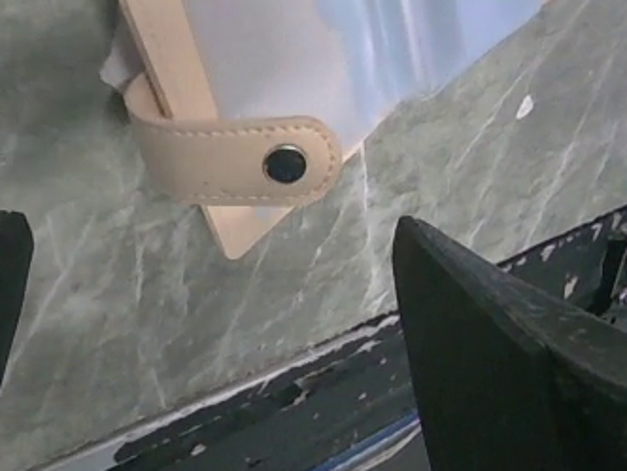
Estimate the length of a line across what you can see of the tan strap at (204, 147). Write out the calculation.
True span ≈ 4.5 cm
Edges: (135, 130), (332, 181)
Apparent span = √((332 - 135)² + (181 - 130)²) = 203 px
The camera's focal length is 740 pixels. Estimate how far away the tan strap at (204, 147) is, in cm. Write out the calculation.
Distance = focal length · true span / apparent span = 740 · 4.5 / 203 = 16.4 cm
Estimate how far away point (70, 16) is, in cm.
16.8
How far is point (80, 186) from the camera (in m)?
0.186
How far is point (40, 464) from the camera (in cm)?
21.1
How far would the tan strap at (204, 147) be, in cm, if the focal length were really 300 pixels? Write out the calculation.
Distance = focal length · true span / apparent span = 300 · 4.5 / 203 = 6.7 cm
